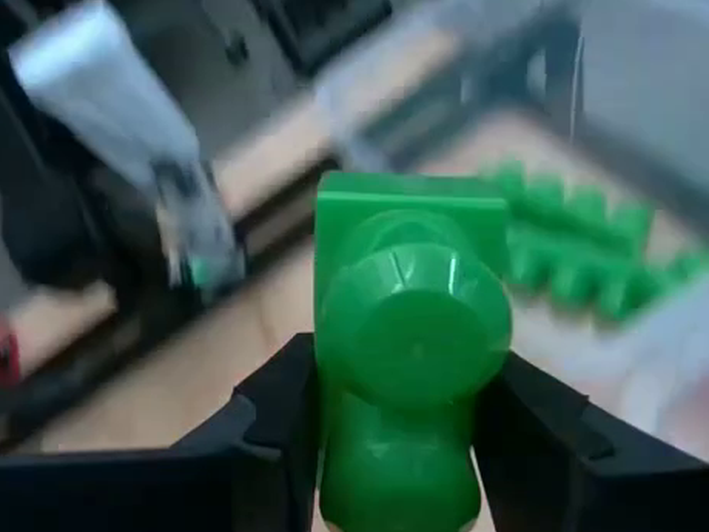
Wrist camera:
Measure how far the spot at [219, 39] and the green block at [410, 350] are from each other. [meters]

About 2.731 meters.

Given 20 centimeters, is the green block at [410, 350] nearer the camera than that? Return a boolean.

True

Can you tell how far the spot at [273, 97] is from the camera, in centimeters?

About 206.3 centimeters.

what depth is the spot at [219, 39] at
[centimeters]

About 246.0 centimeters.

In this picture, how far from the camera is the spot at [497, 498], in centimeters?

About 8.2 centimeters.

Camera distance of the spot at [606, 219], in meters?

About 0.329 meters.

